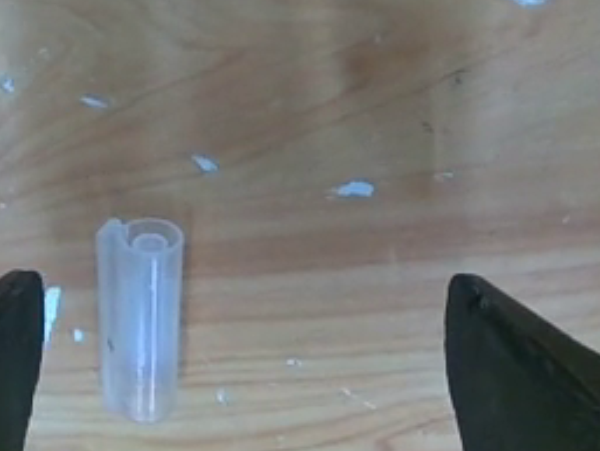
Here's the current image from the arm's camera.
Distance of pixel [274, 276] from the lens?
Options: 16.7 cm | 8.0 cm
16.7 cm
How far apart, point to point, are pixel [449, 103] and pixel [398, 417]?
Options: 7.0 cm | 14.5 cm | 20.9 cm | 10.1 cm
7.0 cm
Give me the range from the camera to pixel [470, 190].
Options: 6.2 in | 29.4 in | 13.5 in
6.2 in
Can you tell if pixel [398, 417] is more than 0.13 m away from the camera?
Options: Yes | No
Yes
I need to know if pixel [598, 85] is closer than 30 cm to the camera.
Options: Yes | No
Yes
